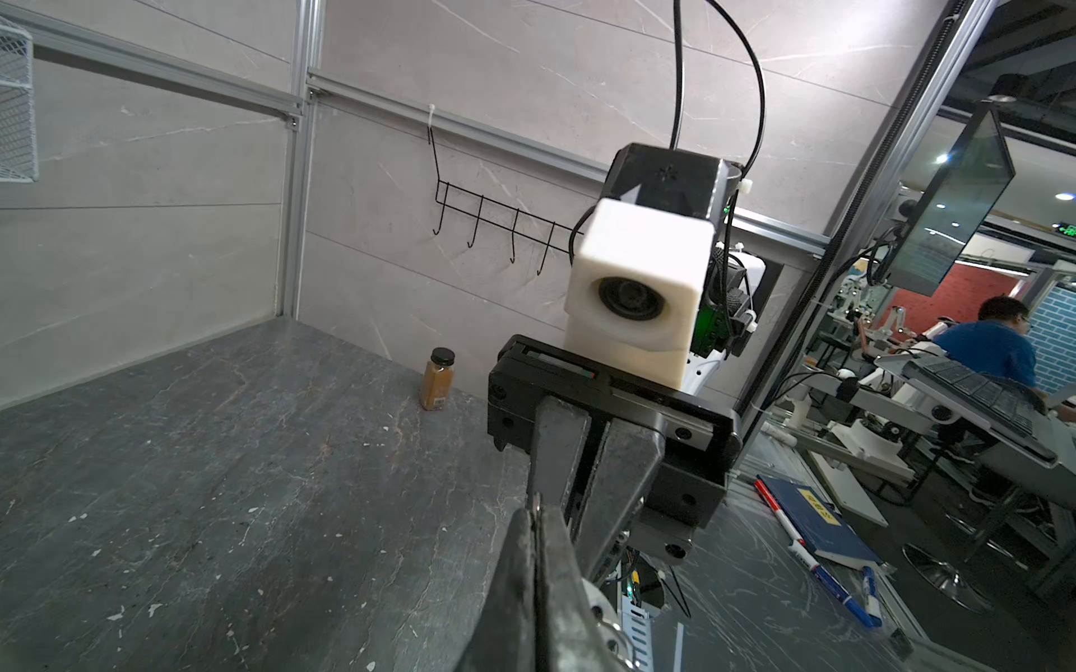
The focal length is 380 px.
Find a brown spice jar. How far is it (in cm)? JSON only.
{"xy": [439, 367], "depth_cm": 68.2}
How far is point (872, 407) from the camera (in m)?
0.654
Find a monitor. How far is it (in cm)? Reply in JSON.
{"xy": [969, 183], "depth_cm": 49.8}
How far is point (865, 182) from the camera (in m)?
0.590
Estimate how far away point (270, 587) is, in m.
0.385
